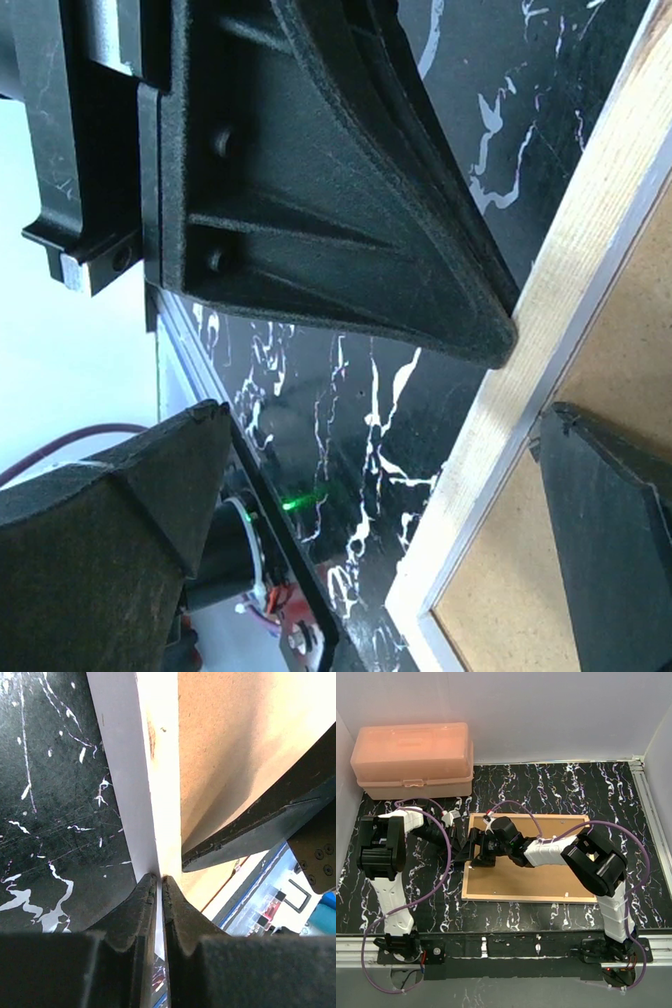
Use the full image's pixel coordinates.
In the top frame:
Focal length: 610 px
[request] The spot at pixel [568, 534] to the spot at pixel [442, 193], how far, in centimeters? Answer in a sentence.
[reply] That's roughly 7.7 cm.
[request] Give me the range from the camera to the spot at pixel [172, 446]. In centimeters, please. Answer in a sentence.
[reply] Its depth is about 11.8 cm.
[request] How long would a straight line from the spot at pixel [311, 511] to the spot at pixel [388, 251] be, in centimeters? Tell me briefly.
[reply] About 24.2 cm apart.
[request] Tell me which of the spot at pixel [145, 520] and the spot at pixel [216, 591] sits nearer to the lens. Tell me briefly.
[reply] The spot at pixel [145, 520].
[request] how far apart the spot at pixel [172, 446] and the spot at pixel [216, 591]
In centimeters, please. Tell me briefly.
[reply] Around 31.6 cm, point to point.
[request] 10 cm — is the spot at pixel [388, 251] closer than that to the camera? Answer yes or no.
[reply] No
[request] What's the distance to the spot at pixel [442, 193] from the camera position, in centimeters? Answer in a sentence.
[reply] It's 13.3 cm away.
